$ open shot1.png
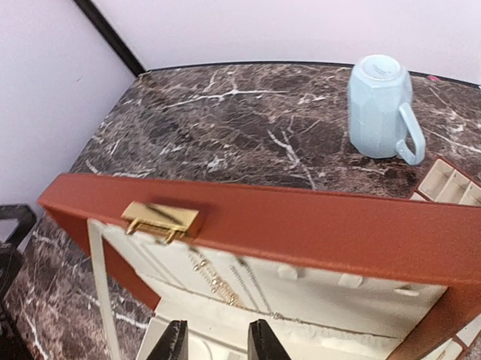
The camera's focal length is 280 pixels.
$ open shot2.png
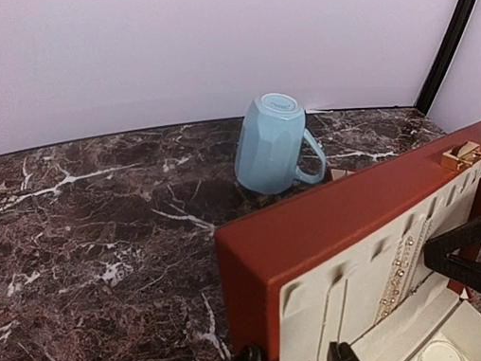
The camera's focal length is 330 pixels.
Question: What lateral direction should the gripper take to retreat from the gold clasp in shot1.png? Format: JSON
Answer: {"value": "right"}

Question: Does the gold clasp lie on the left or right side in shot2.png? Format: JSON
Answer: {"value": "right"}

